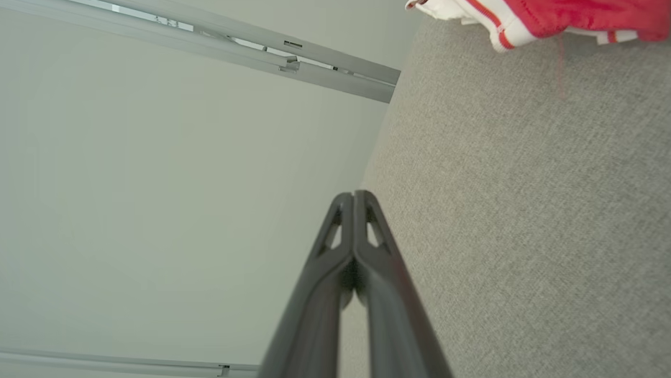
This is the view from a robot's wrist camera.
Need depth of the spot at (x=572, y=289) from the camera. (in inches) Estimated at 6.2 in.
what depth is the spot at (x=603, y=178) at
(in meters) Depth: 0.151 m.
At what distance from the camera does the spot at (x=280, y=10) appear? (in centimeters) It's roughly 65.3 cm from the lens.
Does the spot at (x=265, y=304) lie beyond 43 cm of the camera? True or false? True.
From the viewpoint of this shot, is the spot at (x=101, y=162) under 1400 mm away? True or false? True.
